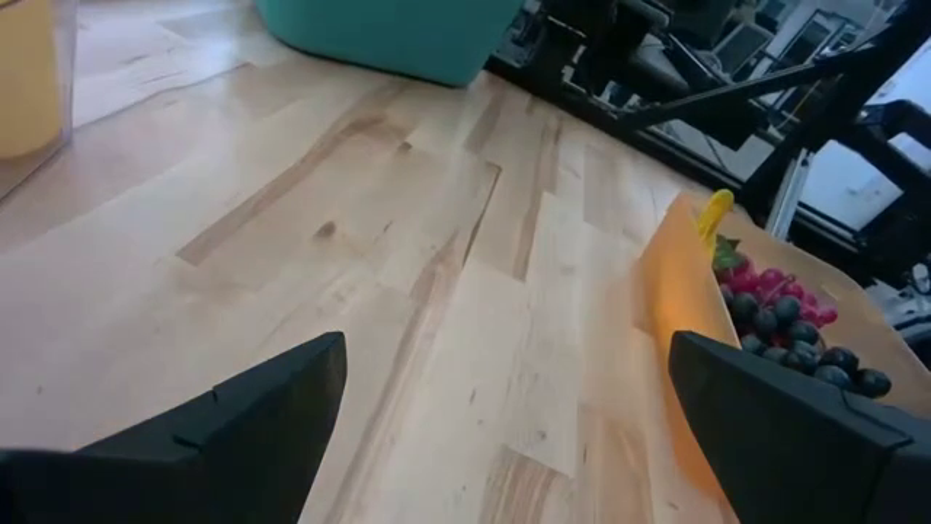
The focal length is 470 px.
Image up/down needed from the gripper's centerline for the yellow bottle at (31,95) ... Up.
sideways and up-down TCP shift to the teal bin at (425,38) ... Left: 0.056m; up: 0.110m.
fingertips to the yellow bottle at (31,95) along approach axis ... 0.126m.
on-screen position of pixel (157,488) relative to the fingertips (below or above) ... Below.
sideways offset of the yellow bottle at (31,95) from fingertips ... Left: 0.207m.
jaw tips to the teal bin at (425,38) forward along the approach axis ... 0.428m.
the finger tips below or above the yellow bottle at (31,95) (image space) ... Below.
